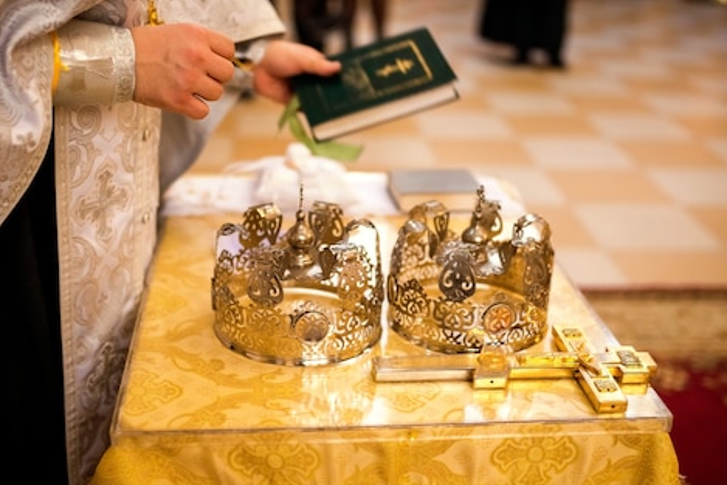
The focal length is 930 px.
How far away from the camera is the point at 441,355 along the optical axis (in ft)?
3.83

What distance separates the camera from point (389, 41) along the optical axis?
156 centimetres

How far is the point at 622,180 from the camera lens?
3.74m

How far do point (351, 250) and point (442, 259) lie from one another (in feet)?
0.76

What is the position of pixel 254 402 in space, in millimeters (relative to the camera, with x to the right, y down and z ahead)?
(-130, 191, 1108)

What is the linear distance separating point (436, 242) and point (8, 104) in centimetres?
68

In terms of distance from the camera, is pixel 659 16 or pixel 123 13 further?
pixel 659 16

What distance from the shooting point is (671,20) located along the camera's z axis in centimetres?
694

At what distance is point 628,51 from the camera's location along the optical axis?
235 inches

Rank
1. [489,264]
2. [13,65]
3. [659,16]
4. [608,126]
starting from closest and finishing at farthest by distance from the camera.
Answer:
1. [13,65]
2. [489,264]
3. [608,126]
4. [659,16]

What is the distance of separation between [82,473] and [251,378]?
1.20ft

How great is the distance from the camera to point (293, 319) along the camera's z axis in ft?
3.80

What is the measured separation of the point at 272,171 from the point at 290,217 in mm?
134

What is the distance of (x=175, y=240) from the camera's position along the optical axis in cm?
156

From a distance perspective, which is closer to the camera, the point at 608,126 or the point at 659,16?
the point at 608,126

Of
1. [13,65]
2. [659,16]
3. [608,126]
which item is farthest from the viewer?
[659,16]

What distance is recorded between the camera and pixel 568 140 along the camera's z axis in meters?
4.22

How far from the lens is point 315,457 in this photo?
1074 mm

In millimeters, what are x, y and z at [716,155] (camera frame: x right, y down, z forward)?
(1520, -373, 4074)

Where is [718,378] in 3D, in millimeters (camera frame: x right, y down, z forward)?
(879, 338, 2332)

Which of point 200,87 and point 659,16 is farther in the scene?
point 659,16

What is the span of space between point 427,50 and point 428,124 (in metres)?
2.83

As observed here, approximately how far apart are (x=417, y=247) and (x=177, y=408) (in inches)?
19.9
